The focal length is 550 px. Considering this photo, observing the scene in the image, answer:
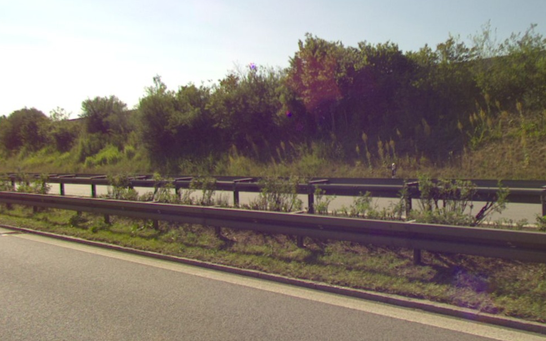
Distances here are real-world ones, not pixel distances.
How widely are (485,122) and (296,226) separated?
21.5 meters

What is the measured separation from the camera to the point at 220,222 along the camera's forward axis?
8910mm

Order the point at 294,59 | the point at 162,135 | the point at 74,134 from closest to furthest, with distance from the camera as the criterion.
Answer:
the point at 294,59, the point at 162,135, the point at 74,134

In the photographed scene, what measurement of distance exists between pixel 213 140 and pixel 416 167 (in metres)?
19.4

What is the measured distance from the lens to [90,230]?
12.3 m

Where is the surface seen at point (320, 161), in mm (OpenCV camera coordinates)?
(2744, -489, 31247)

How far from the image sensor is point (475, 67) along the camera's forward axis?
88.1 ft

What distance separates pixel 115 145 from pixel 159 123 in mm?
10768

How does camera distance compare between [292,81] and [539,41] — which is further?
[292,81]

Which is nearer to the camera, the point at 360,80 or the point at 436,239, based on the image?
the point at 436,239

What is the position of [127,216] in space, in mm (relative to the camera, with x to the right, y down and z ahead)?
(-2780, 851, 11015)

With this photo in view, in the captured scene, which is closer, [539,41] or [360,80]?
[539,41]

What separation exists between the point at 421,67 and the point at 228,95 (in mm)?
15206

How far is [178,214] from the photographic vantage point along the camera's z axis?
982 centimetres

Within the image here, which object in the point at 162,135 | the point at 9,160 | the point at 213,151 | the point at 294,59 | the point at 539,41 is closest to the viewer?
the point at 539,41

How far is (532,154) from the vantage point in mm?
22586

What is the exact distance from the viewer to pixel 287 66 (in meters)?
35.1

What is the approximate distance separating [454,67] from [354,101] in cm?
596

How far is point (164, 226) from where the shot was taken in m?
11.2

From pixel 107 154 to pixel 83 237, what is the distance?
141ft

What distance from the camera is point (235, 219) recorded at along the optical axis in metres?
8.71

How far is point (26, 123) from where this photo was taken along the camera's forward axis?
265ft

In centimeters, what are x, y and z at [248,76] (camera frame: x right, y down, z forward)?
(-170, -672, 4080)
